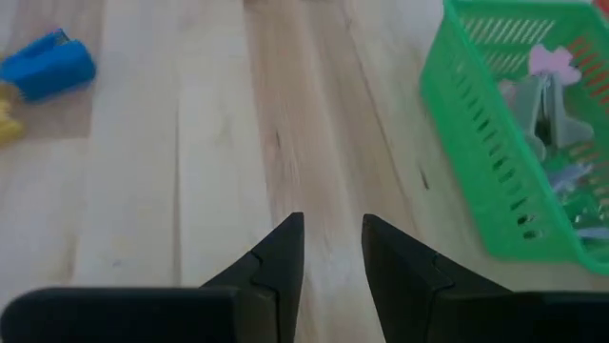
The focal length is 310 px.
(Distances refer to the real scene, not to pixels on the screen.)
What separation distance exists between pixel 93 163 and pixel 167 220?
0.160ft

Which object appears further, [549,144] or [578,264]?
[549,144]

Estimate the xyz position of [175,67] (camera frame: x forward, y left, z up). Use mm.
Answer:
(188, 79, 64)

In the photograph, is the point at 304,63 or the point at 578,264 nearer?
the point at 578,264

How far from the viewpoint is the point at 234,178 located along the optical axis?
164 mm

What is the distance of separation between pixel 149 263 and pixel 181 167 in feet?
0.162

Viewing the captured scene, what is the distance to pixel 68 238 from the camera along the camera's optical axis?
0.137 m

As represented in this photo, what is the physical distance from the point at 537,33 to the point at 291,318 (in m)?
0.238

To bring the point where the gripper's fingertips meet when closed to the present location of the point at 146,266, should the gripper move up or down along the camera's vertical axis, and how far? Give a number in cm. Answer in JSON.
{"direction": "down", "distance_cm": 2.3}

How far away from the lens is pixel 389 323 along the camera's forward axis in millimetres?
82

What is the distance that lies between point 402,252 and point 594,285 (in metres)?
0.177

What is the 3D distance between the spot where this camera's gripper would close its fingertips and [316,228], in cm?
5.2

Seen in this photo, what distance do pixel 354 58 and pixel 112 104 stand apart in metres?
0.155

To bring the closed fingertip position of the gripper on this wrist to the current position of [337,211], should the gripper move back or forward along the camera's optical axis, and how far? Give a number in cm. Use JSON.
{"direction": "forward", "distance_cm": 5.7}

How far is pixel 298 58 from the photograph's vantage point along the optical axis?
8.23 inches

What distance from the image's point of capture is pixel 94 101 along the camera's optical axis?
16.9cm

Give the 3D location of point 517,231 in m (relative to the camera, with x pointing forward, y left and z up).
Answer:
(0.144, -0.099, -0.027)

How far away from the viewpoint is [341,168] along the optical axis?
0.178 m

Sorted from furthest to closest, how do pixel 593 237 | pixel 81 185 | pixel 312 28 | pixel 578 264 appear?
pixel 312 28 > pixel 593 237 > pixel 81 185 > pixel 578 264

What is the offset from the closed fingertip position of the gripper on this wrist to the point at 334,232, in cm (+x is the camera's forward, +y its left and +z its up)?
(5.2, -0.5, -1.2)

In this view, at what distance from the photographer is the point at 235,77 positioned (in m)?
0.193

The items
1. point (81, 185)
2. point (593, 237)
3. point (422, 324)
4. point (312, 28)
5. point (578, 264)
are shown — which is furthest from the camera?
point (312, 28)

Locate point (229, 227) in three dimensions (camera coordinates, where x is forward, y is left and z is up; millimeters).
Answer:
(152, 37, -27)

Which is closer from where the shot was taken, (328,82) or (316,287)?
(316,287)

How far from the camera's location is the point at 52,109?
0.532 ft

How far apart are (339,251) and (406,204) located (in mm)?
50

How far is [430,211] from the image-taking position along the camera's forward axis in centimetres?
17.6
